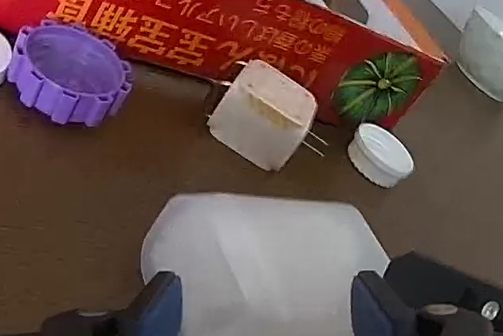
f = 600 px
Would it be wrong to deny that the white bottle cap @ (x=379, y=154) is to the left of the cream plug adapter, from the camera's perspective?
no
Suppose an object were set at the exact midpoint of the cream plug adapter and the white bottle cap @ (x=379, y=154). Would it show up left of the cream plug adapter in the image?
no
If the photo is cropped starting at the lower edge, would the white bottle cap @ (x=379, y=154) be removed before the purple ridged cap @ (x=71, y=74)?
yes
